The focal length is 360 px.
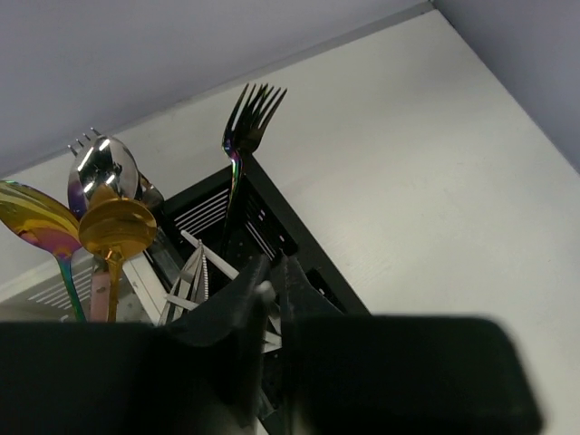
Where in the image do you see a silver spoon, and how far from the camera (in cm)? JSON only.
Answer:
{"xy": [100, 168], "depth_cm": 20.5}

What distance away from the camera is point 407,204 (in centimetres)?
45.5

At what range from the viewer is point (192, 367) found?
1.90 inches

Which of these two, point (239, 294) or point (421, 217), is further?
point (421, 217)

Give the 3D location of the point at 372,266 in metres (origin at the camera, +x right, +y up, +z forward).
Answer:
(0.100, -0.052, 0.416)

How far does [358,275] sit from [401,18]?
0.43 meters

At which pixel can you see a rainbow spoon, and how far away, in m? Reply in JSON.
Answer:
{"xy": [32, 217], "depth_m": 0.185}

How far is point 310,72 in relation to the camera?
49.0 centimetres

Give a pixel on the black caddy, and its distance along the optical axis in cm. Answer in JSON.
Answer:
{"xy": [303, 250], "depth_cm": 26.6}

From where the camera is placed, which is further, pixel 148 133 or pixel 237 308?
pixel 148 133

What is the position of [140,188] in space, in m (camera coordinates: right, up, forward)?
(-0.093, 0.022, 0.225)

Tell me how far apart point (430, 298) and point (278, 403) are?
0.849 feet

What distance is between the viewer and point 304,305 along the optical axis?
0.09m

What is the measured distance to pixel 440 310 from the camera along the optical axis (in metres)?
0.42

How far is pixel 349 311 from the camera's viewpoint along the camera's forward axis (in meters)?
0.26

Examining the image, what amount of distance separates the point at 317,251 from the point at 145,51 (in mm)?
265

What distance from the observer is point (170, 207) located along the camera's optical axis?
10.05 inches

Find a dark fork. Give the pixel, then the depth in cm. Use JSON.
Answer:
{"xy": [252, 113], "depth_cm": 24.8}

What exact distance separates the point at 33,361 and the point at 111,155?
7.95 inches

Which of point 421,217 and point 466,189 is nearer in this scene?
point 421,217

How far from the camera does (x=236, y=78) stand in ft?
1.52

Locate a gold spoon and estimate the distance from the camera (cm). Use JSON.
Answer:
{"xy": [116, 227], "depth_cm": 19.6}
